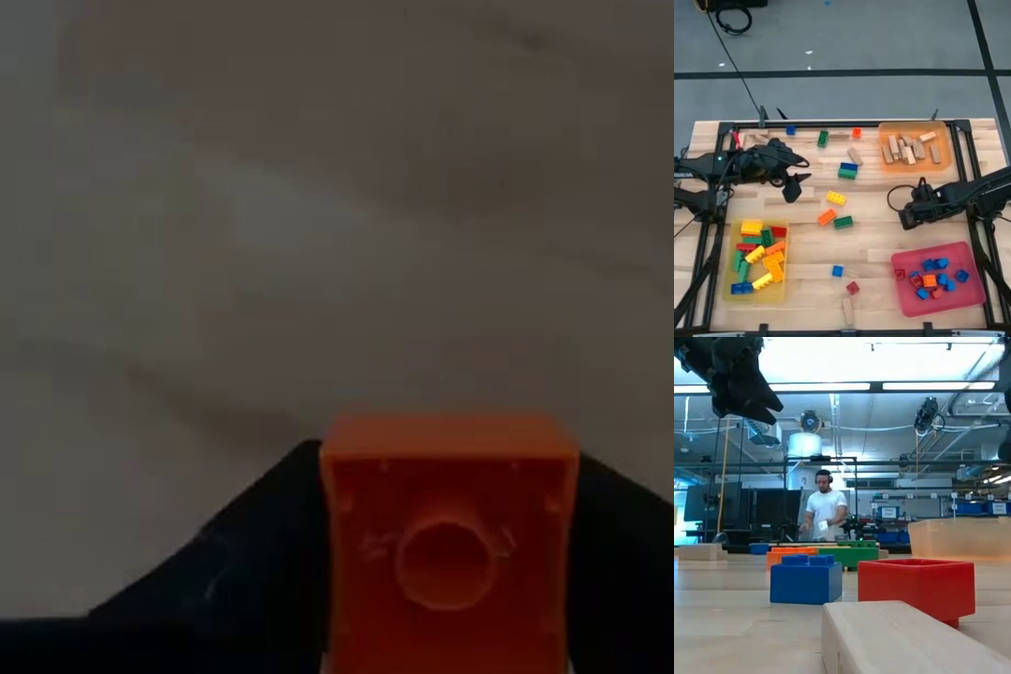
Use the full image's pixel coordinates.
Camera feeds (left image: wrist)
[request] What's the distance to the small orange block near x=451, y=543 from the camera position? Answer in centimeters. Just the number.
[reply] 9
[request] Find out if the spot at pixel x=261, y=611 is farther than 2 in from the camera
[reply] yep
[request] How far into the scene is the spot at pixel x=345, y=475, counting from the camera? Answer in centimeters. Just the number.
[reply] 9
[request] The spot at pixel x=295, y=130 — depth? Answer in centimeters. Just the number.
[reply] 13
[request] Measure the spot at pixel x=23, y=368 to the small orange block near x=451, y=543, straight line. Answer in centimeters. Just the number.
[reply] 10
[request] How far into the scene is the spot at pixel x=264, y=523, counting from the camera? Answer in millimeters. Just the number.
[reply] 77
